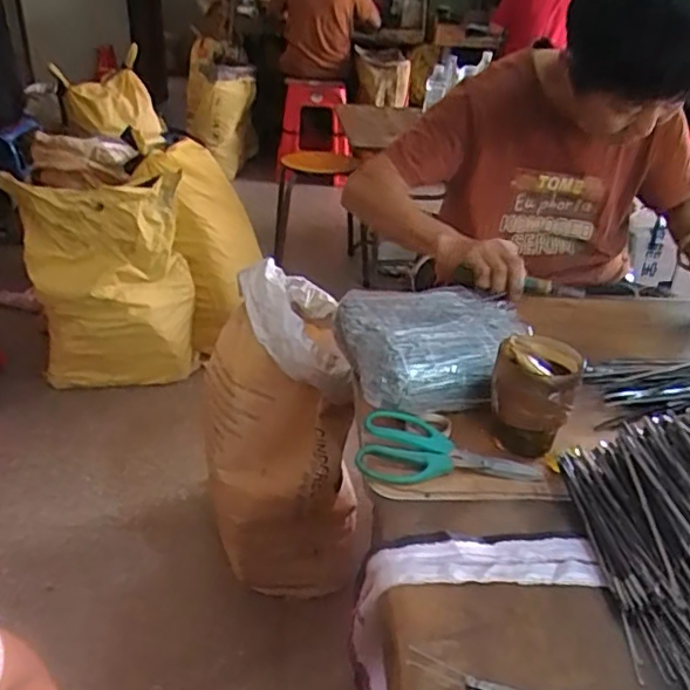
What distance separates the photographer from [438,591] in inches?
21.19

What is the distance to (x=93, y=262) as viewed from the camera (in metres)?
1.677

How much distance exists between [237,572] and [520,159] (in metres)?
0.911

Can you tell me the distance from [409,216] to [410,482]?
0.433m

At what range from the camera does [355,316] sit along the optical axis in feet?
2.730

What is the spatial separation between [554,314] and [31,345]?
1.816 meters

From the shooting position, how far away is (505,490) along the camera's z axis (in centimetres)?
66.1

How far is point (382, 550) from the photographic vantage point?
57.0 centimetres

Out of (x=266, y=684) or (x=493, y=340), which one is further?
(x=266, y=684)

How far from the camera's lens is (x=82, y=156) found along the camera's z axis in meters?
1.816

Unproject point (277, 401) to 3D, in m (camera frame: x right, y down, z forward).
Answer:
(-0.116, 0.096, 1.152)

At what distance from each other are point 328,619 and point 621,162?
97.3 cm

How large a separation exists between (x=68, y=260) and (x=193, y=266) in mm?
339

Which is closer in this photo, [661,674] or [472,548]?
[661,674]

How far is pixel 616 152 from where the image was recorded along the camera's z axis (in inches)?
41.99

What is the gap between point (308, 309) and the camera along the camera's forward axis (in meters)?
1.362

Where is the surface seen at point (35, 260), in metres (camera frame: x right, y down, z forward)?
(-0.758, -0.205, 1.689)

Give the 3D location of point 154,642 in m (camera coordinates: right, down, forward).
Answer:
(-0.356, 0.555, 1.244)

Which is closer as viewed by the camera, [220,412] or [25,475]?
[220,412]

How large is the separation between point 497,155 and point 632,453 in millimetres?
646

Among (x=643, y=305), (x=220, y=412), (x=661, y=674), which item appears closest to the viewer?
(x=661, y=674)

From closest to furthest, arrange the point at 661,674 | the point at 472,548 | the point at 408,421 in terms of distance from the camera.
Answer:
the point at 661,674, the point at 472,548, the point at 408,421

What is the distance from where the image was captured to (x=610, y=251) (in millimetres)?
1235
